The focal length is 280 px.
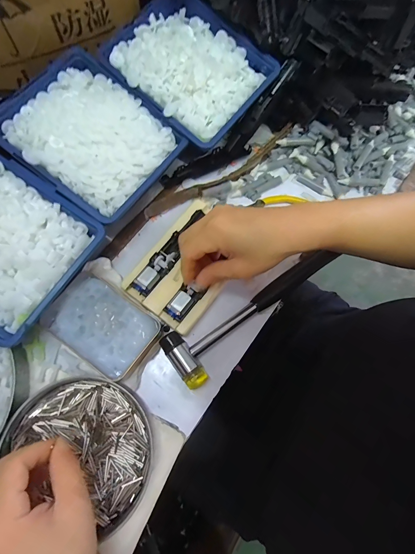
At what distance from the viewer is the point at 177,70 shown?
31.8cm

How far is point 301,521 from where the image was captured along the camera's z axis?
30.8 centimetres

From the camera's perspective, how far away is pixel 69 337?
0.272 meters

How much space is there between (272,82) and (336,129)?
99 mm

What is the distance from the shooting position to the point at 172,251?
1.019ft

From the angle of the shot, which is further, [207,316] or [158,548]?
[158,548]

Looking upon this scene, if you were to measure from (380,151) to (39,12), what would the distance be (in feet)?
1.363

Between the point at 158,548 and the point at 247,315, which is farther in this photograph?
the point at 158,548

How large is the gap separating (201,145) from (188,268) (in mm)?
145

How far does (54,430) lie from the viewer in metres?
0.257

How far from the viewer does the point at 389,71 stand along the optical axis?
13.79 inches

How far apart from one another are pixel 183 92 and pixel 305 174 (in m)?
0.179

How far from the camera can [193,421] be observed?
0.904 ft

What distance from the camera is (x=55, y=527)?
0.547 feet

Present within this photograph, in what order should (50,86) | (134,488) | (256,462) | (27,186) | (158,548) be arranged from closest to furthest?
(134,488) → (27,186) → (50,86) → (256,462) → (158,548)

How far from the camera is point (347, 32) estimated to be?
32.7 cm

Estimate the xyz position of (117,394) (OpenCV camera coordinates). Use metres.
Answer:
(-0.088, 0.116, 0.265)

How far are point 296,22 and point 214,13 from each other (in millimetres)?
94

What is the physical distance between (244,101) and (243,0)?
100mm

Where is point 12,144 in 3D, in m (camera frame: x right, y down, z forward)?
(-0.201, -0.135, 0.289)

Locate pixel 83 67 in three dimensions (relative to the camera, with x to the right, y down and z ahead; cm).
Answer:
(-14.1, -23.6, 32.7)

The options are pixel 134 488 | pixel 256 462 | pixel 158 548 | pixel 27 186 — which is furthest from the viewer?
pixel 158 548

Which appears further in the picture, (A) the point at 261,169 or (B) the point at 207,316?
(A) the point at 261,169
